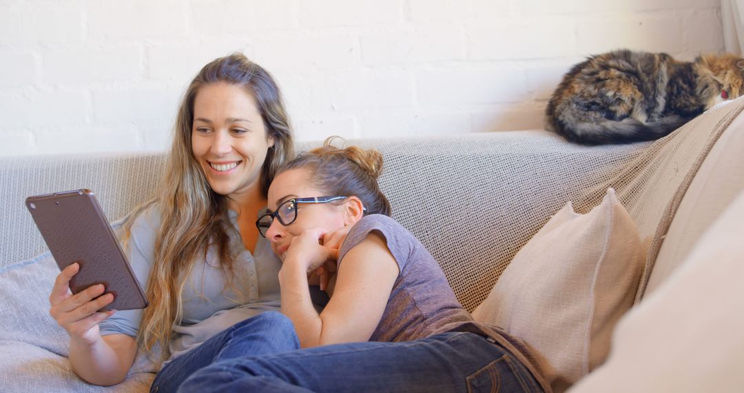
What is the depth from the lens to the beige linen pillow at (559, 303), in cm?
118.3
